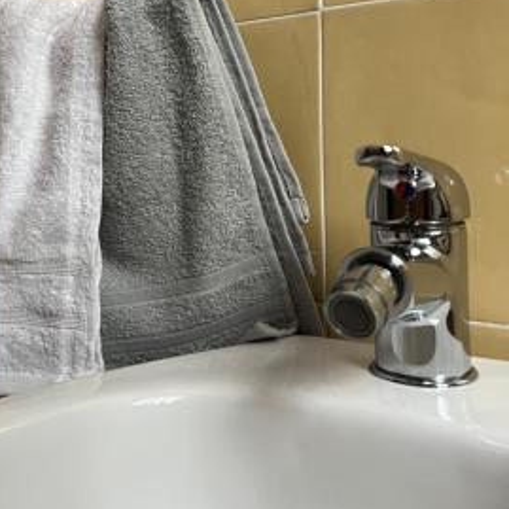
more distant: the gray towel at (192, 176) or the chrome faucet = gray towel
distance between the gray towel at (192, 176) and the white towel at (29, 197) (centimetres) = 10.0
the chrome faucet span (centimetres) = 11.7
